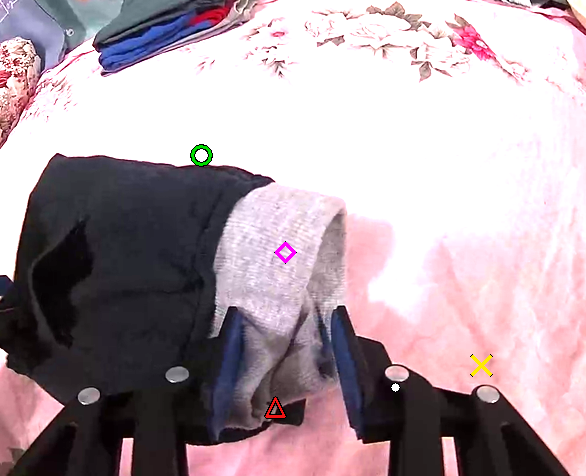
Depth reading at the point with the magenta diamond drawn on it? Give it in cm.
10.9
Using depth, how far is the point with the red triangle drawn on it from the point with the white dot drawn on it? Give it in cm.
6.2
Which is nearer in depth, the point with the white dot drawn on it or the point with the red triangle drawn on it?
point with the white dot drawn on it
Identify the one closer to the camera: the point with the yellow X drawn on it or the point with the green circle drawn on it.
point with the yellow X drawn on it
